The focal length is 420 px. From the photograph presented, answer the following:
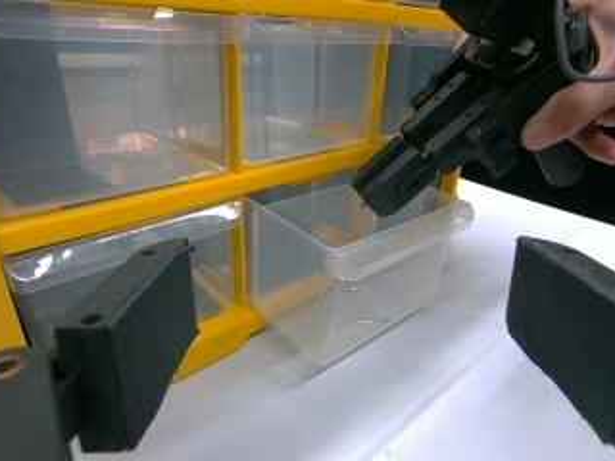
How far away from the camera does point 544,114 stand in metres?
0.204

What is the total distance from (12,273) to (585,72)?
0.917 ft

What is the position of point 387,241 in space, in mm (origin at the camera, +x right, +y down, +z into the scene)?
(42, 6, 217)

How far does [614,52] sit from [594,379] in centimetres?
20.1

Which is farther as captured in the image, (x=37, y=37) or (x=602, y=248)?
(x=602, y=248)

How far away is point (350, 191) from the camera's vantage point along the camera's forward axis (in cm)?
29.6

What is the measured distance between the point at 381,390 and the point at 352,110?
7.47 inches

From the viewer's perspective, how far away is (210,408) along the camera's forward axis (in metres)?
0.241

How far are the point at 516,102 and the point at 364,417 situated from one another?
191 millimetres

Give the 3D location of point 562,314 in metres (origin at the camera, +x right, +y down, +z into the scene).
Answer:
(0.050, 0.016, 0.079)

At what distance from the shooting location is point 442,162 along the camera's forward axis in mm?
224

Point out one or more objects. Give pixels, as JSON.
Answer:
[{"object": "clear pulled-out drawer", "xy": [364, 267]}]

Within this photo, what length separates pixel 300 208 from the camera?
27.1 centimetres

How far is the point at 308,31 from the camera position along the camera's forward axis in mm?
225

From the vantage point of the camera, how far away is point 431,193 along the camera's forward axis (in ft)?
0.943

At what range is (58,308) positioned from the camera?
205mm

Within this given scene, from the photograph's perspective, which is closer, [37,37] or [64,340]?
[64,340]

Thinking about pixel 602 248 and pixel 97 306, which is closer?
pixel 97 306
